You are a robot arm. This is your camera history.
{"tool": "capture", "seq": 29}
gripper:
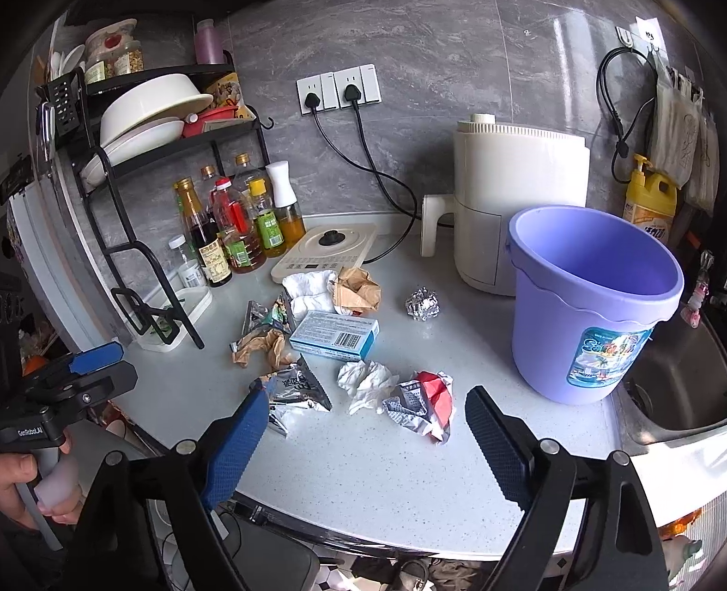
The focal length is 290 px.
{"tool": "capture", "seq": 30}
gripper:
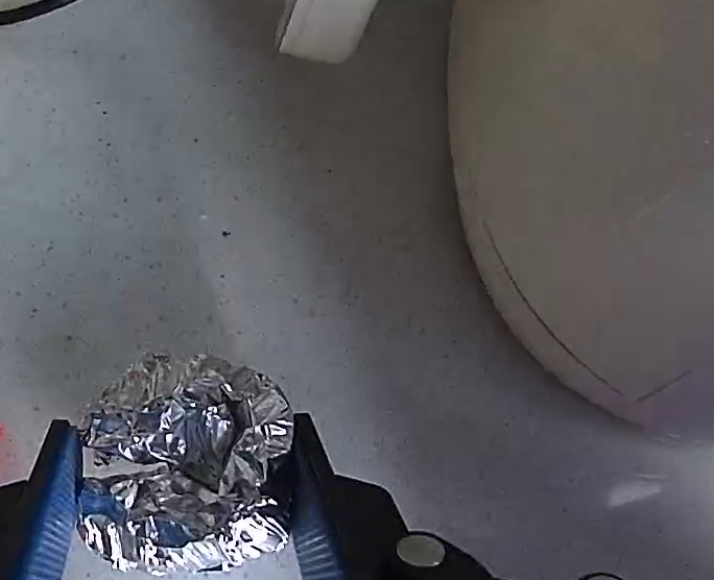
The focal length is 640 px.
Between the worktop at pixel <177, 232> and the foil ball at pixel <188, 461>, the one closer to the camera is the foil ball.
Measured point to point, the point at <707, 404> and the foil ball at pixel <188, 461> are 14.0 cm apart.
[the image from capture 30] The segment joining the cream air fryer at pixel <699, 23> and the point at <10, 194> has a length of 18.4 cm.
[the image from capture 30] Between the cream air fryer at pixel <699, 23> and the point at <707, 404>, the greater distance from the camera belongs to the point at <707, 404>.
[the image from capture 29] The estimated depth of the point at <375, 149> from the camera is 55.2 cm.
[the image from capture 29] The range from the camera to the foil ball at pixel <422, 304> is 37.2 cm.
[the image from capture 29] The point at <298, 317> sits 42.4 cm from the camera.
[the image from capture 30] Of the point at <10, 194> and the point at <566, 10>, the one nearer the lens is the point at <566, 10>.
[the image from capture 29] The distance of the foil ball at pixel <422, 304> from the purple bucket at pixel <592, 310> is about 23.4 cm.
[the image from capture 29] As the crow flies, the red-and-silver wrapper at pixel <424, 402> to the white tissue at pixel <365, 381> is 8.2 cm.
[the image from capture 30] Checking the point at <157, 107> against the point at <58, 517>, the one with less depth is the point at <58, 517>.
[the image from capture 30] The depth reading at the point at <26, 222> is 16.8 cm.
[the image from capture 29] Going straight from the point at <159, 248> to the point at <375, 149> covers 52.6 cm.
